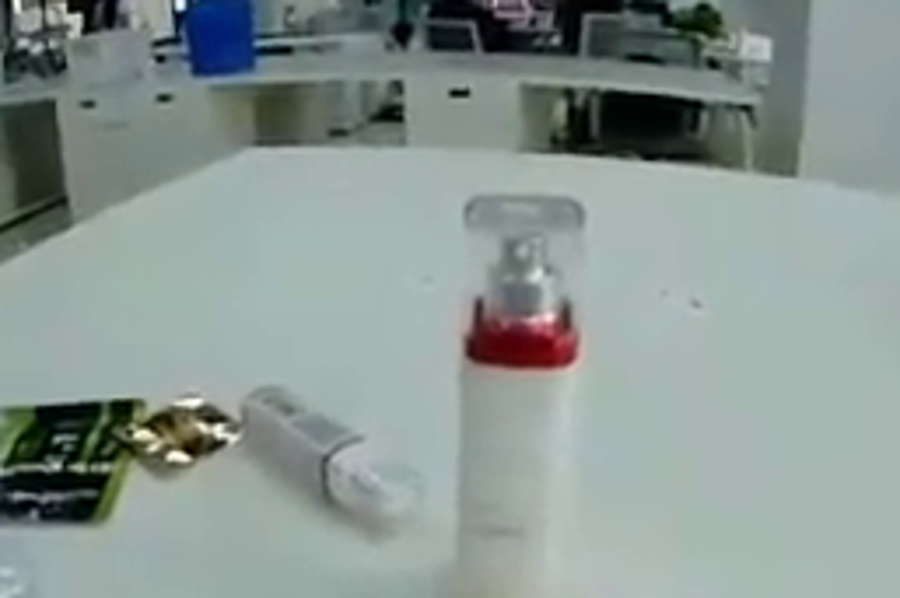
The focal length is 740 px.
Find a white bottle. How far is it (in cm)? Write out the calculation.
Pixel: (520, 347)
Opposite edges: (463, 408), (571, 412)
Span in pixels = √((571 - 463)² + (412 - 408)²) = 108 px
Real span ≈ 3.6 cm
Distance = focal length · real span / span in pixels = 740 · 3.6 / 108 = 24.7 cm
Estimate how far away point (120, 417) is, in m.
0.436
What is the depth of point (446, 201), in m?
0.869
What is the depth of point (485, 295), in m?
0.239
